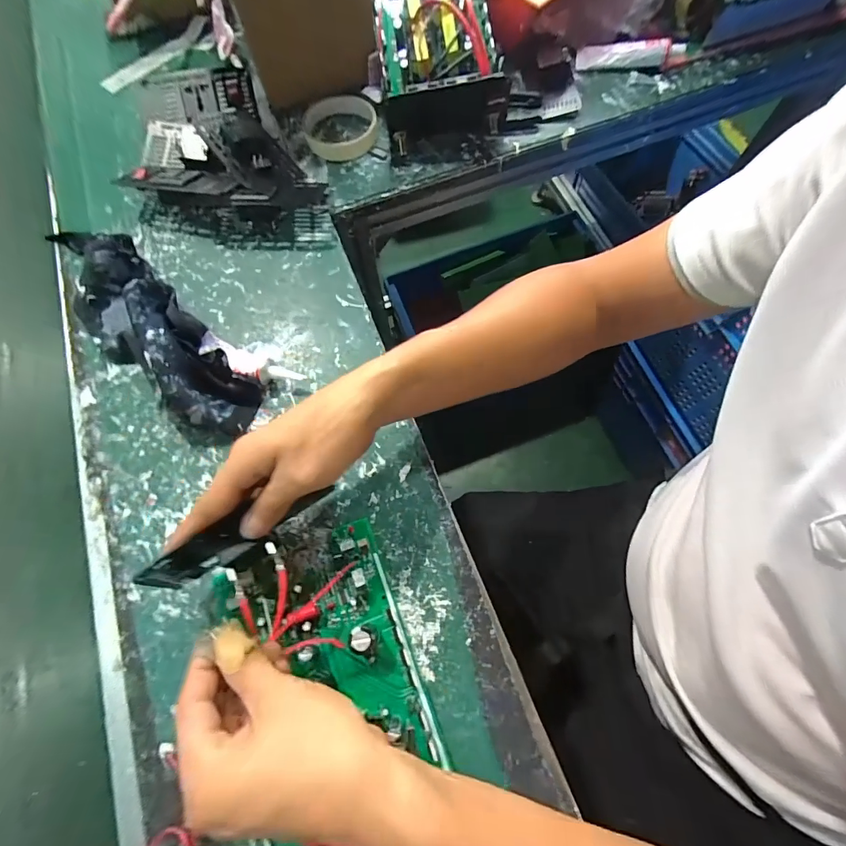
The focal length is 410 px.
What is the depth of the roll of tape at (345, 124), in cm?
48.0
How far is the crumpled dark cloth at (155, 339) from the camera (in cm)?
37.4
